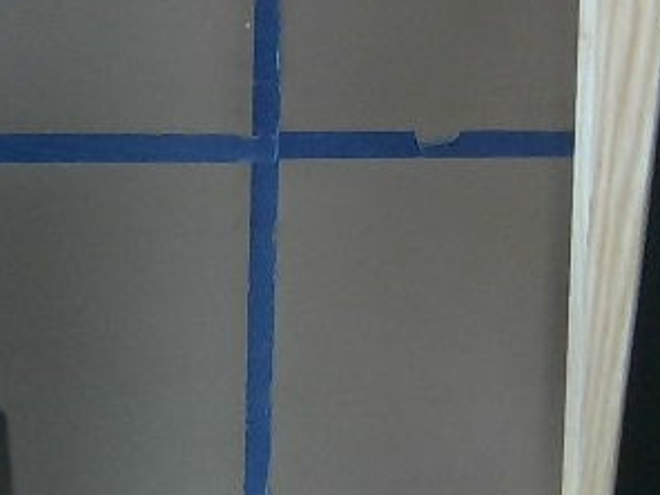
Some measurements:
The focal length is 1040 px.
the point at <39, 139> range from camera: 335 mm.
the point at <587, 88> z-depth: 368 mm.
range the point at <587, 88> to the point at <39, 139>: 189 mm.
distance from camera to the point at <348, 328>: 378 mm.
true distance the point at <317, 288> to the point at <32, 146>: 111 mm.
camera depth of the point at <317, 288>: 371 mm.
